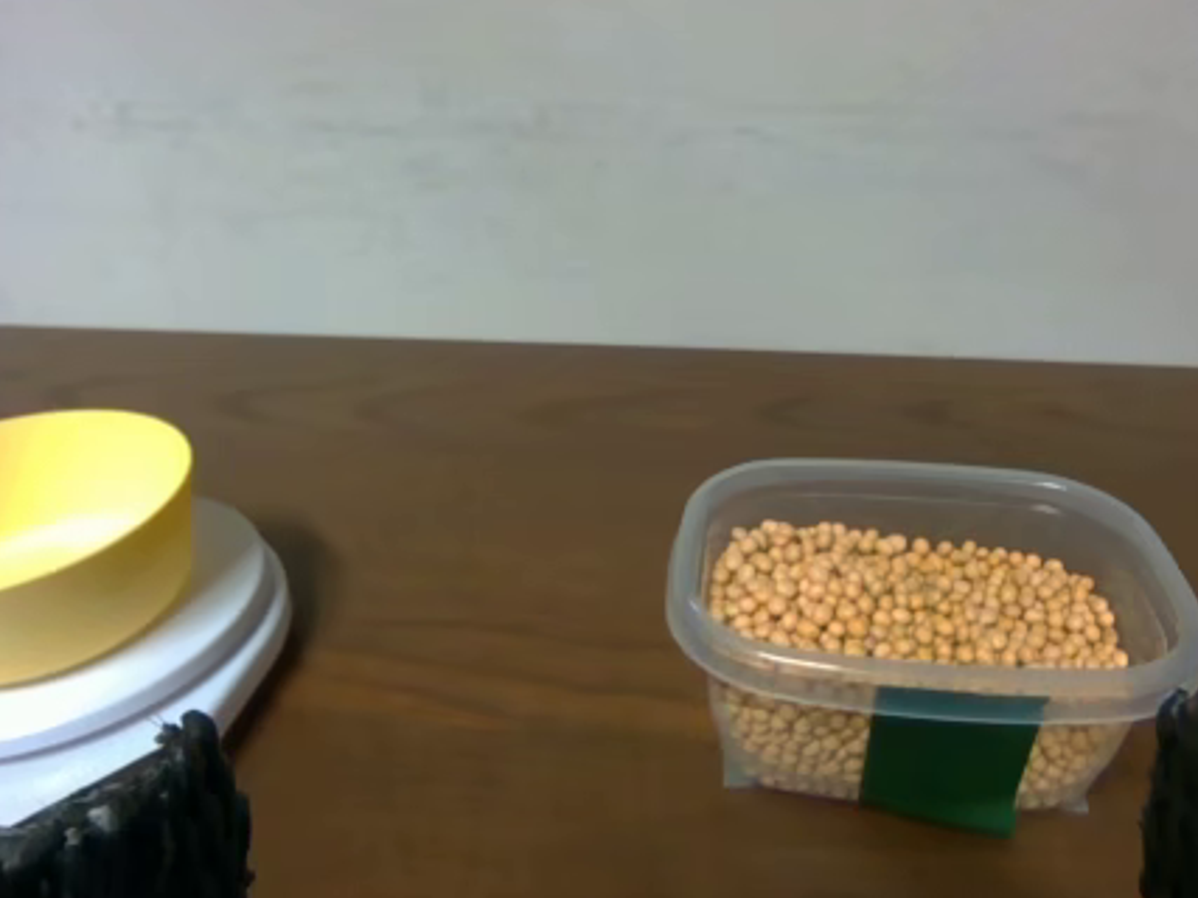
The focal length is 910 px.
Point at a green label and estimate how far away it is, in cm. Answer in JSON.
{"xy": [944, 761], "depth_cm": 27.0}
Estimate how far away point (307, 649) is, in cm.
37.2
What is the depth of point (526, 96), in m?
0.537
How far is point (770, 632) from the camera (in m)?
0.285
